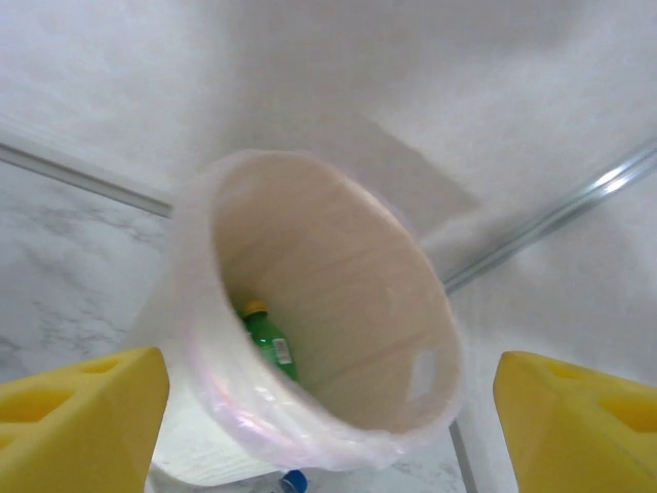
Question: Which of these two is further from the camera: the spot at (x=49, y=425), the green bottle at (x=269, y=341)?
Answer: green bottle at (x=269, y=341)

Question: Is the spot at (x=465, y=305) more remote from the camera than the spot at (x=513, y=35)? Answer yes or no.
Answer: Yes

Question: How far into the scene is the spot at (x=300, y=369), counting from the camera? (in cm) No need to be exact. Digits only.
Answer: 52

Question: Which is the closer of the two, the spot at (x=505, y=118) or the spot at (x=318, y=380)?
Answer: spot at (x=318, y=380)

Question: Compute the depth of the spot at (x=266, y=394) in camera coordinates. (in cm) No need to be exact. Digits only.
Answer: 23

Question: how far between the green bottle at (x=269, y=341) and the spot at (x=318, y=380)
(in cm) No need to be exact. Digits only.
Answer: 8

